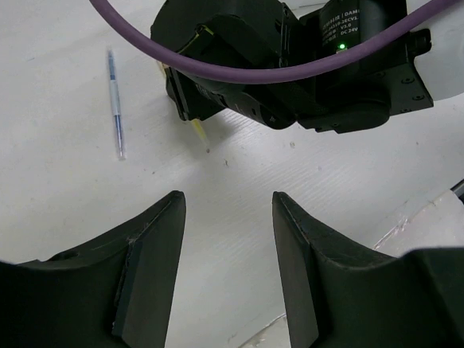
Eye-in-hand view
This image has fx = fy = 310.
depth of the blue pen near [113, 84] = 38.6 cm
the blue pen near [113, 84] left-right relation to gripper = left
